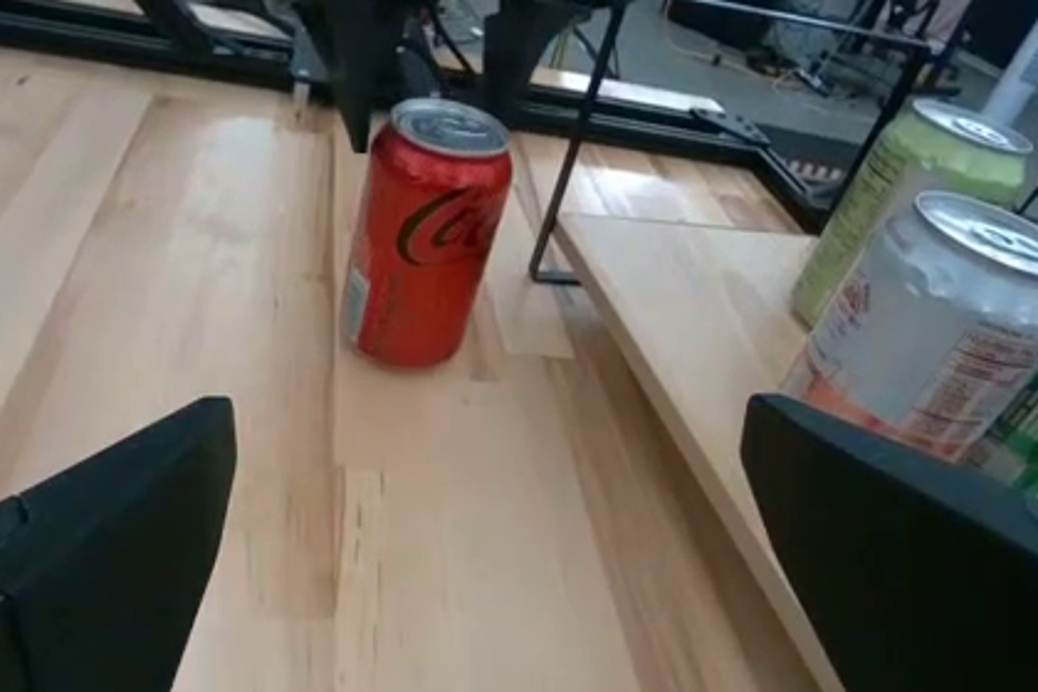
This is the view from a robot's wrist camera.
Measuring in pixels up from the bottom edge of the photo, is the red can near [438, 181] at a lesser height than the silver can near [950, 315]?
no
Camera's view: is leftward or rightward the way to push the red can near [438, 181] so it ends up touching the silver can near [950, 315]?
rightward
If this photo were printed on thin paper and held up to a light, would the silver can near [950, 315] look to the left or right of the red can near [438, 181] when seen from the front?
right
